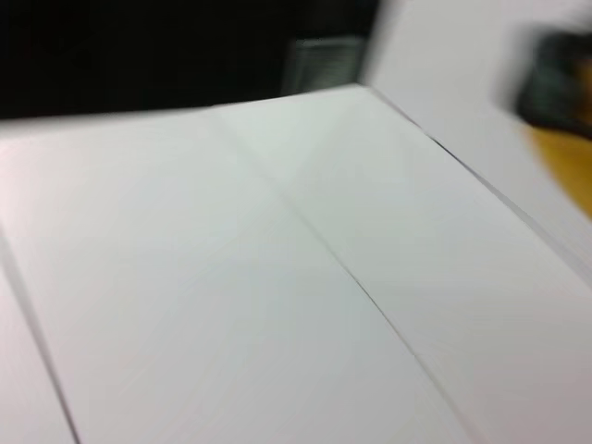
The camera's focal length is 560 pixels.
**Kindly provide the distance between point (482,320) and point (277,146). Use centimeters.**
39.9

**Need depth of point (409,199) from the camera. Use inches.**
33.9

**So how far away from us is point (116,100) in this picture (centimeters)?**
157.5

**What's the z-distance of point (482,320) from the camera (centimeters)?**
70.2

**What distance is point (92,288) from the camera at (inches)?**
23.4

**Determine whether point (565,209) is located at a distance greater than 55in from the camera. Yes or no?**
No

